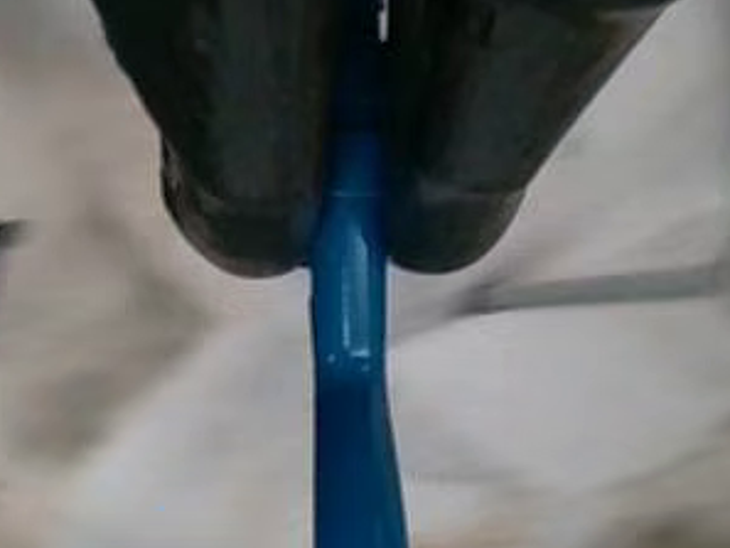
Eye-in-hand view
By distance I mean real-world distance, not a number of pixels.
Judging from the image, how far is the point at (215,332) from the point at (106,254)? No need to be exact. Tell me briefly.
I get 12 cm.
What distance is the point at (106,254) from the camera at? No need to be exact. Tell me briefly.
That's 82 cm.
Report the depth value at the point at (94,389). No need to be exact. Tell me briefly.
It's 88 cm away.
Tell which is farther away: the point at (215,332) or the point at (487,217). Tell me briefly.
My answer is the point at (215,332).
Could you estimate how far the point at (573,251) is from the camera? No need to be exact. Tell me briefly.
The depth is 90 cm.
Looking at this photo, what's the depth of the point at (605,215)? No need to be exact. Tell me briefly.
About 88 cm.
